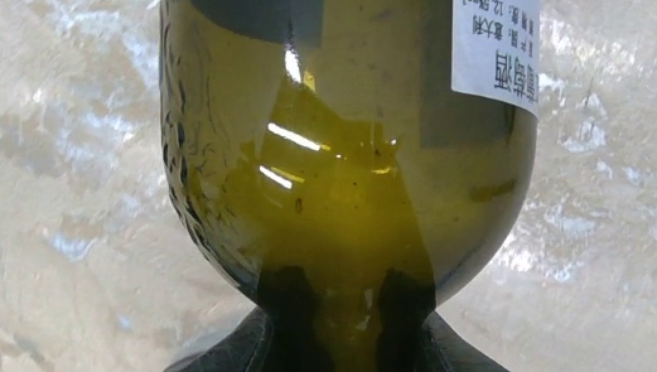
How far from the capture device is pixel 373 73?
0.09 meters

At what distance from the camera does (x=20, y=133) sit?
0.26 metres

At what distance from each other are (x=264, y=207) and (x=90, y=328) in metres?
0.23

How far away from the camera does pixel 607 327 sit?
251 mm

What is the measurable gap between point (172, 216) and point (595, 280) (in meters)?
0.20

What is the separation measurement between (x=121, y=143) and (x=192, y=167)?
170mm

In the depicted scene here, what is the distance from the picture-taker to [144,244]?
0.885ft

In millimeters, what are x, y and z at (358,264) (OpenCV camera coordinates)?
(5, 14, 94)

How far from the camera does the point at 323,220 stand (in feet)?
0.30

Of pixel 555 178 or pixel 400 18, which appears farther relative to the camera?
pixel 555 178

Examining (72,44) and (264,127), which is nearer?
(264,127)

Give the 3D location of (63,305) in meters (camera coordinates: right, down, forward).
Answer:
(-0.138, 0.063, 0.286)

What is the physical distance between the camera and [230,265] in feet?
0.35

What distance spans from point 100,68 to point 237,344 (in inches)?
6.91

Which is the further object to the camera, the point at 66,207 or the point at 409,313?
the point at 66,207

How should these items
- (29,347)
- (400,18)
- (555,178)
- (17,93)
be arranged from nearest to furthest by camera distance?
(400,18) < (555,178) < (17,93) < (29,347)

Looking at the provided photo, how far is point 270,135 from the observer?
0.306 ft

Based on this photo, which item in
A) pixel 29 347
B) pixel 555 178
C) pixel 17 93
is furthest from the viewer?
pixel 29 347

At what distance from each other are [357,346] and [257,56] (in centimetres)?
5.4

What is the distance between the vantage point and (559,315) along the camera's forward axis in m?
0.25

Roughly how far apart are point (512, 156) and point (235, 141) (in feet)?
0.16

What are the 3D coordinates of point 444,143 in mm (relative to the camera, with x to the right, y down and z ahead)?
(19, -7, 88)

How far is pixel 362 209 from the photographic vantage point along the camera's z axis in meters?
0.09
